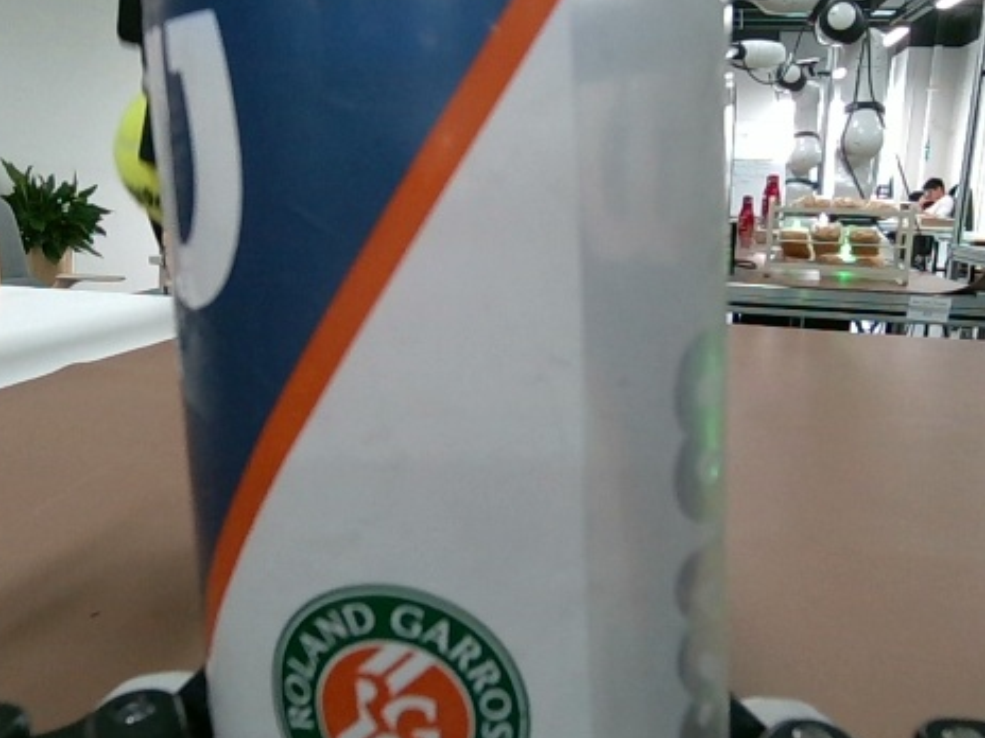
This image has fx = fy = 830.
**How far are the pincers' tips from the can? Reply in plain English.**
The fingertips are 10.4 cm from the can.

